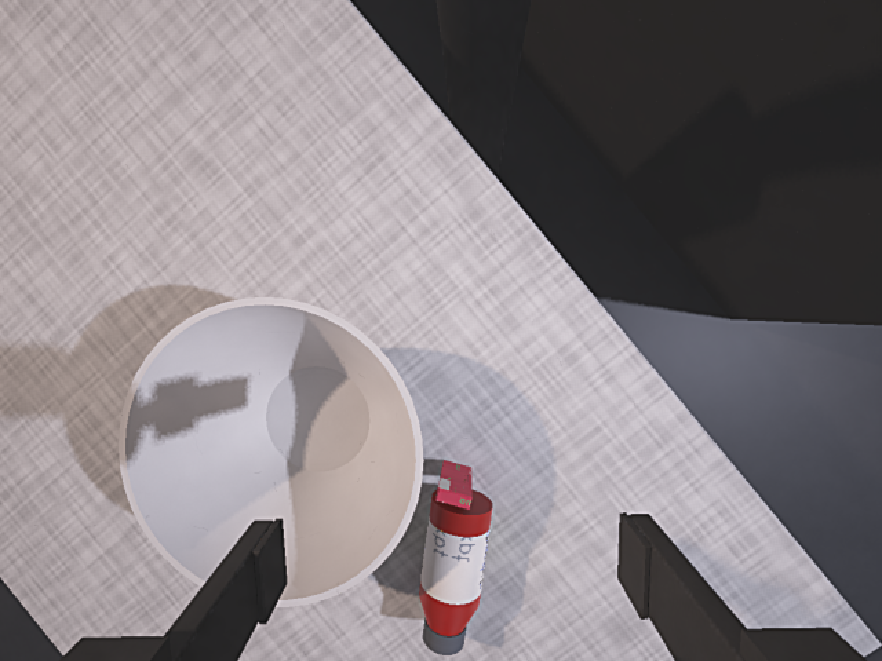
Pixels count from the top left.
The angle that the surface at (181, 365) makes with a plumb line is 24 deg.
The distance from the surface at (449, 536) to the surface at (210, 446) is 173mm.
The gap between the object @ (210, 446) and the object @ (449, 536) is 33mm.
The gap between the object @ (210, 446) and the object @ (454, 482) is 21mm.
